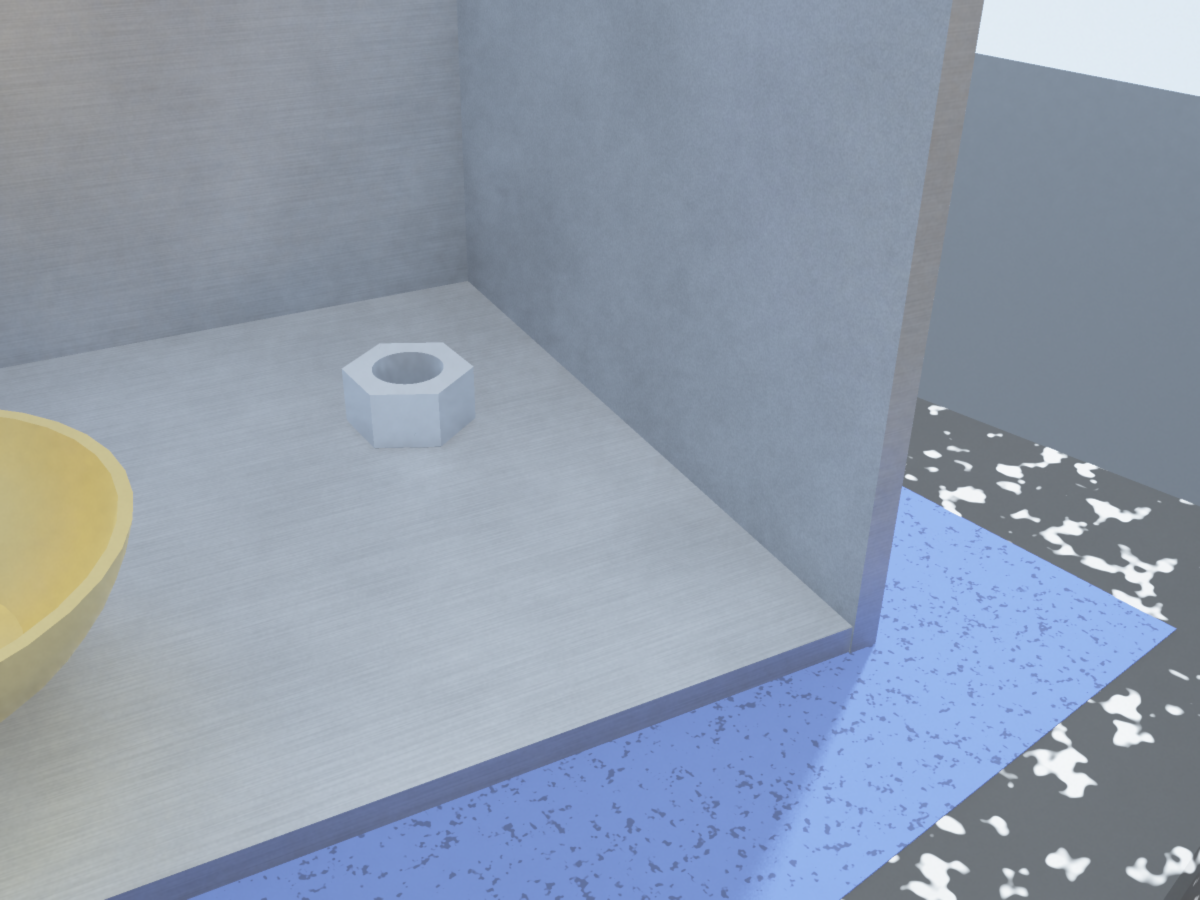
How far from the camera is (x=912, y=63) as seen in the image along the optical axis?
8.72 inches

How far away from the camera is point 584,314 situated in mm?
366

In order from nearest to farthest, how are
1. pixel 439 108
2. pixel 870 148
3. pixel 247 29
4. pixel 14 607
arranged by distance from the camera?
pixel 870 148
pixel 14 607
pixel 247 29
pixel 439 108

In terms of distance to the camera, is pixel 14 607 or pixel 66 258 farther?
pixel 66 258

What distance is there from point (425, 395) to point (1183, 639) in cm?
19.9

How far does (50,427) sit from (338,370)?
0.377 feet

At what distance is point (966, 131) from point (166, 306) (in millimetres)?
3870

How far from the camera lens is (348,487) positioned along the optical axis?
0.326m

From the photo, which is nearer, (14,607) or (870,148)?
(870,148)

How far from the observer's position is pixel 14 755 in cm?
24.1

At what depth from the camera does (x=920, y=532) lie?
1.068 ft

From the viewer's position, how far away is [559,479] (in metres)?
0.331

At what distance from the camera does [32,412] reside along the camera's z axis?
1.173 ft

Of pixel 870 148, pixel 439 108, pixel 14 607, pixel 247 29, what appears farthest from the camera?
pixel 439 108

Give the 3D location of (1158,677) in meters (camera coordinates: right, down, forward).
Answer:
(0.126, 0.051, 0.278)

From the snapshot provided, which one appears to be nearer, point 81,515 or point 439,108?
point 81,515

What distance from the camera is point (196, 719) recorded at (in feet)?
0.821

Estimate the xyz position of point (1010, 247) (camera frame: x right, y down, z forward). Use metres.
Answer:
(1.016, -0.501, 3.050)

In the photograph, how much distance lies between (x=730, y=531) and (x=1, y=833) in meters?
0.174

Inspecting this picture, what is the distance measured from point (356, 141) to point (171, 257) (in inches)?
2.75

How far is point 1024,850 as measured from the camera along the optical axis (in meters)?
0.235

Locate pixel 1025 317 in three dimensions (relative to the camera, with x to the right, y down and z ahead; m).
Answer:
(0.929, -0.289, 2.691)

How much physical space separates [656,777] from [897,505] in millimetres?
78
